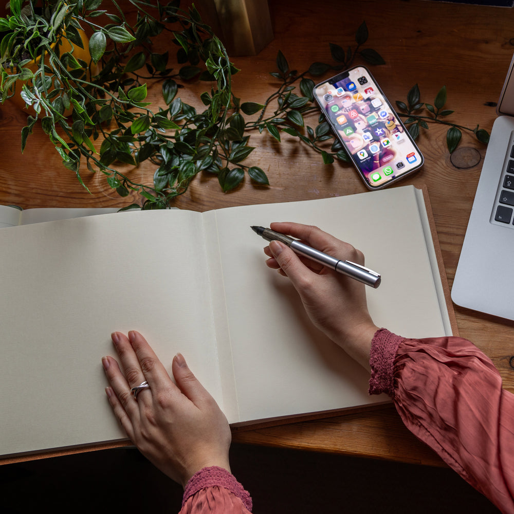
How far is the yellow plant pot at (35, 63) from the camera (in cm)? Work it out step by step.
Edge pixels: (82, 29), (31, 114)
True span across the line of sight: about 15.0 cm
Apparent span = sqrt((82 - 31)^2 + (114 - 29)^2) = 99 px
Focal length: about 430 px
Distance from the camera = focal length * true span / apparent span = 430 * 15.0 / 99 = 65.2 cm
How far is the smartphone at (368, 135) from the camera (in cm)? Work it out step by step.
Edge pixels: (335, 75), (399, 179)
True span across the line of sight: about 19.7 cm
Apparent span = sqrt((399 - 335)^2 + (179 - 75)^2) = 122 px
Distance from the camera = focal length * true span / apparent span = 430 * 19.7 / 122 = 69.4 cm
